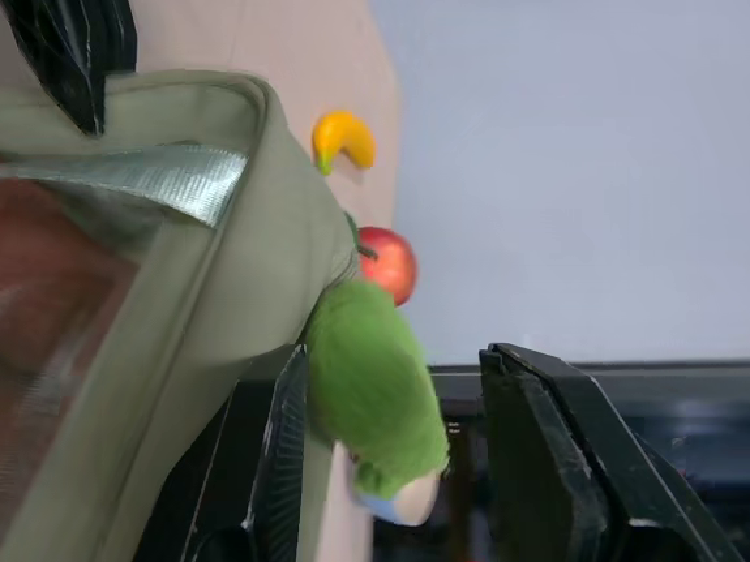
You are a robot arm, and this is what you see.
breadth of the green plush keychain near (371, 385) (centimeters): 2.8
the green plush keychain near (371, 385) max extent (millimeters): 49
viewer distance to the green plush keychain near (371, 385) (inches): 4.5
